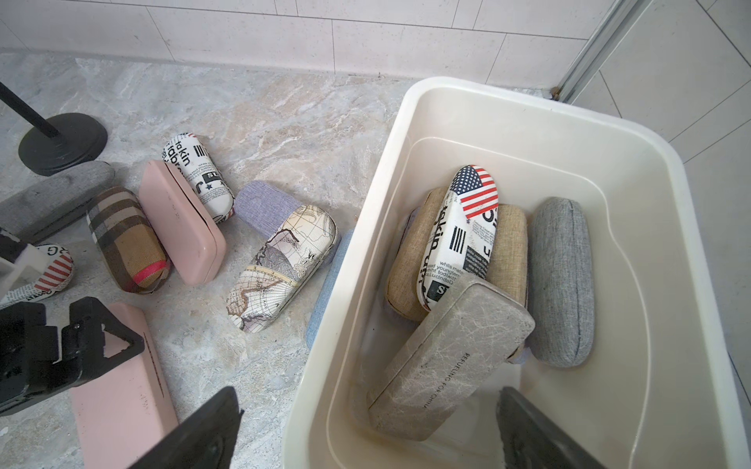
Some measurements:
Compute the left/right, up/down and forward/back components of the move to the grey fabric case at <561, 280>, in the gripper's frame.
177 mm to the right, 42 mm down and 140 mm forward.

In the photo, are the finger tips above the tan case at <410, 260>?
No.

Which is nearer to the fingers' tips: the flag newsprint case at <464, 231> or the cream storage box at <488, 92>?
The flag newsprint case.

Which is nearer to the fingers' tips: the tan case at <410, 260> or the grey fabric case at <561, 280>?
The tan case.

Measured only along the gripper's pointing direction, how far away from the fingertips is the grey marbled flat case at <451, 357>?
95 mm.

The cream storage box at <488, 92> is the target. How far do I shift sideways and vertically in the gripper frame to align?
112 mm to the right and 100 mm up.

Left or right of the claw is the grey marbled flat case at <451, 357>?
Right.

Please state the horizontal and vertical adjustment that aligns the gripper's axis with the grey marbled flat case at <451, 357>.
70 mm to the right and 84 mm down.

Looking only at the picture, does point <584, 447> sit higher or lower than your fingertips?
Lower.

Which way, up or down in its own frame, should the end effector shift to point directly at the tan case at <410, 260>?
Down.

